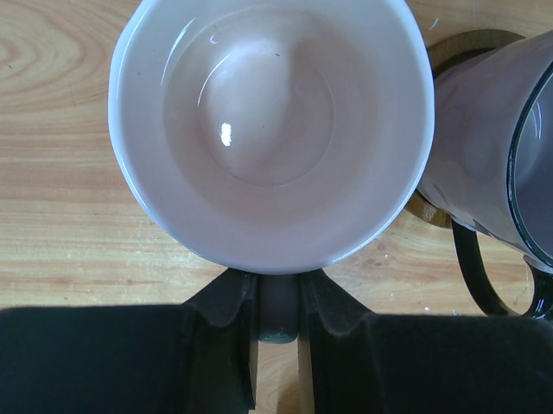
Question: For alignment with the dark coaster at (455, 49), is a left correction of the hand required?
(A) No
(B) Yes
Answer: (A) No

Question: Sideways distance, fingertips to the white mug at (271, 122)?
Answer: Left: 0.004m

Question: Forward distance along the approach axis, fingertips to the white mug at (271, 122)?
(A) 0.152m
(B) 0.094m
(C) 0.036m
(D) 0.058m
Answer: (C) 0.036m

